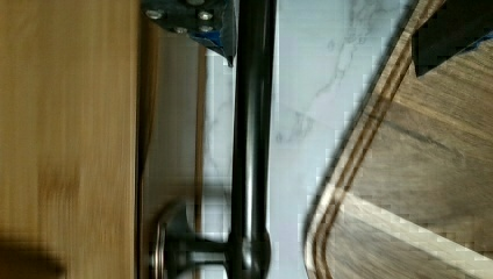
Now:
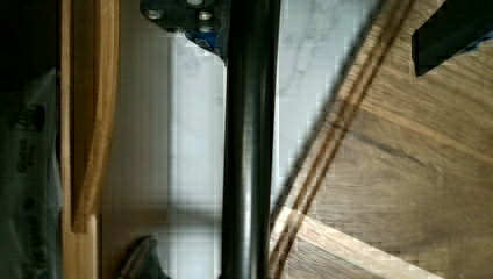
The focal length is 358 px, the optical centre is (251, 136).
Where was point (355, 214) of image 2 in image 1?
[389, 192]
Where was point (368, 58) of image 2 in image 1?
[399, 59]
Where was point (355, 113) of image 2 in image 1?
[388, 105]
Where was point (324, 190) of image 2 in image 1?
[363, 171]
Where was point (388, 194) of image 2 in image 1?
[418, 175]
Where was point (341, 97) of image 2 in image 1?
[376, 92]
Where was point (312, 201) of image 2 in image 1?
[352, 180]
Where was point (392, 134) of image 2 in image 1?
[421, 123]
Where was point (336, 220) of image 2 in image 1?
[373, 197]
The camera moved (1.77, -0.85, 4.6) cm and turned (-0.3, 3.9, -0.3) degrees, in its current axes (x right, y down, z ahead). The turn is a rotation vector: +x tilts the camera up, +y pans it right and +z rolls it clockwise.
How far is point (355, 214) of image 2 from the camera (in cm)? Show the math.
In image 1: (389, 192)
Lens distortion: small
Corrected for the turn = (389, 192) rotated by (0.3, -3.9, 0.3) degrees = (361, 189)
Parallax in y = 189 - 214 = -25 px
Pixels from centre = 189 - 136 = 53 px
Depth = (focal length × move down - pixels from centre × move ahead) / parallax = (358 × (-0.85) - 53 × 4.6) / (-25) = (-304.3 - 243.8) / (-25) = -548.1 / (-25) = 21.9 cm
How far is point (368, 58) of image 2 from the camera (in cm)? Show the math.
In image 1: (399, 59)
Lens distortion: small
Corrected for the turn = (399, 59) rotated by (0.3, -3.9, 0.3) degrees = (372, 60)
Parallax in x = 372 - 368 = 4 px, too small to triangulate
Estimated depth ≈ 21.1 cm
